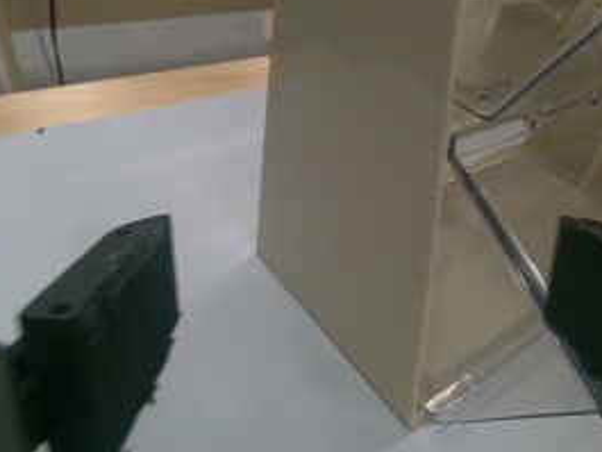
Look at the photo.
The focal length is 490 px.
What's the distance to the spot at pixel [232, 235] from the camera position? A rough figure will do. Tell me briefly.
From where the picture was taken, the spot at pixel [232, 235] is about 29 centimeters away.

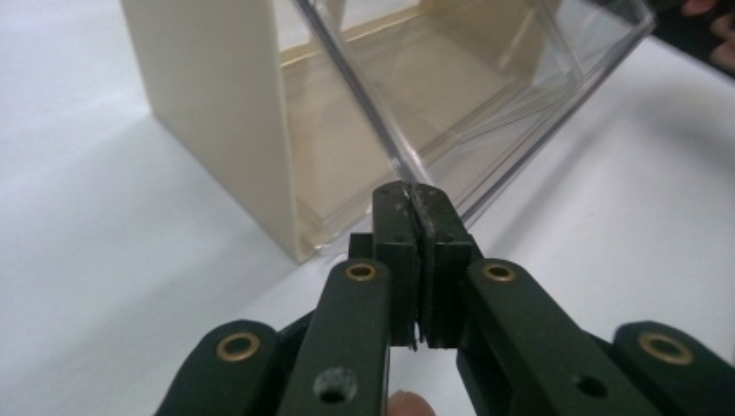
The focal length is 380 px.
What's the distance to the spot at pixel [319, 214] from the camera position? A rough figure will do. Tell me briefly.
From where the picture was taken, the spot at pixel [319, 214] is about 19 centimeters away.

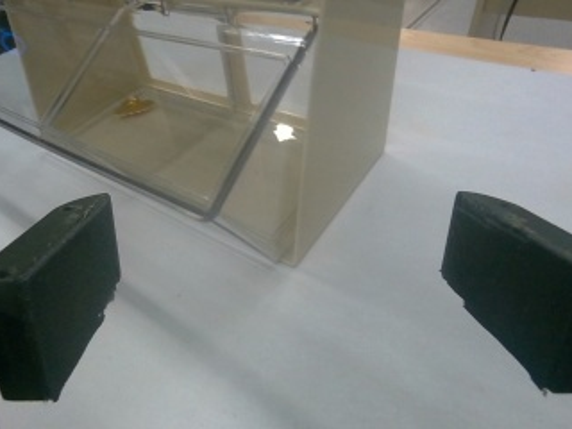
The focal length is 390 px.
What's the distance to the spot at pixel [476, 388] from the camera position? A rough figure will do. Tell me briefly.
From where the picture was taken, the spot at pixel [476, 388] is about 17 centimeters away.

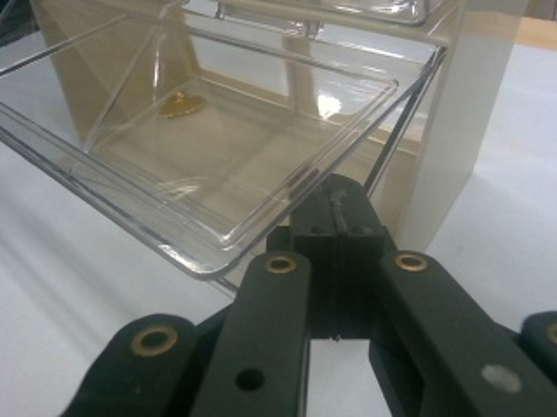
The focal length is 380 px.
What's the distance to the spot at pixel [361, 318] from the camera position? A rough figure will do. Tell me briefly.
From where the picture was taken, the spot at pixel [361, 318] is about 8 centimeters away.

